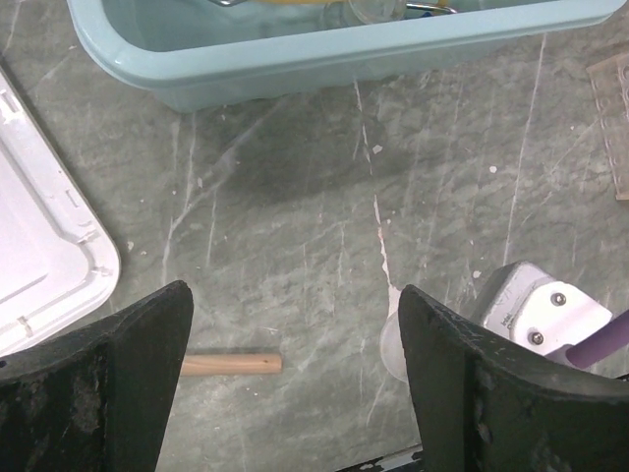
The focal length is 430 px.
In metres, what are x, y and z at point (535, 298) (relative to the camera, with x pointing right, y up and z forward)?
(0.091, -0.026, 0.174)

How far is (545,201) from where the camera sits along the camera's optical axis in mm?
395

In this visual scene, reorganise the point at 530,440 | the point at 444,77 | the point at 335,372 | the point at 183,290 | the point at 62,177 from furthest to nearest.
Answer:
the point at 444,77
the point at 335,372
the point at 62,177
the point at 183,290
the point at 530,440

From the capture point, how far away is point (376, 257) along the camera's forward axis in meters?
0.352

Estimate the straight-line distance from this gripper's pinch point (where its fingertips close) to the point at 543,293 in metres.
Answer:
0.105

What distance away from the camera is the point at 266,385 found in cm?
33.0

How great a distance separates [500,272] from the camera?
192 mm

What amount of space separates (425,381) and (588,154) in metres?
0.393

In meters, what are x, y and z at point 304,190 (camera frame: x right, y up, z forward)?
(-0.008, 0.036, 0.336)

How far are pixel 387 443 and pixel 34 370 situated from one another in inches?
13.48

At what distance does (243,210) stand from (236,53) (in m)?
0.159

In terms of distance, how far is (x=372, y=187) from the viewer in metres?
0.350

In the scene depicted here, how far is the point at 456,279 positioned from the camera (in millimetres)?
371

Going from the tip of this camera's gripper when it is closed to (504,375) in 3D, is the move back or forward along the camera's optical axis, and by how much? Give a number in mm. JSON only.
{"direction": "back", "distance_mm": 79}

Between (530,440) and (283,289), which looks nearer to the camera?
(530,440)

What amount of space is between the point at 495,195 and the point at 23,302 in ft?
1.252

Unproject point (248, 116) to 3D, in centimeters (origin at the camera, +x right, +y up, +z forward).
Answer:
(-5.1, 9.1, 32.4)

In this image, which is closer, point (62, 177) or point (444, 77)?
point (62, 177)

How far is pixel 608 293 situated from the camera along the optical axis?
415 mm

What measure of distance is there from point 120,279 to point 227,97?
0.491ft

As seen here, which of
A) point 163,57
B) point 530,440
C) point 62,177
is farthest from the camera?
point 62,177

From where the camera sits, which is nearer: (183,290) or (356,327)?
(183,290)

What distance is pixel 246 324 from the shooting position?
325mm

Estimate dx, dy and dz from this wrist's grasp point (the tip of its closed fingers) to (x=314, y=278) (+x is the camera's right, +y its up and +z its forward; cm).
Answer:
(0.7, -1.6, 18.9)

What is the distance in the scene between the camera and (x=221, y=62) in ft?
0.574

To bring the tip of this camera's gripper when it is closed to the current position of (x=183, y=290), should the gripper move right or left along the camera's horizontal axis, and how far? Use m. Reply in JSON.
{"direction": "left", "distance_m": 0.036}

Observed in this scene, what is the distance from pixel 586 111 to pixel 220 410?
0.426 m
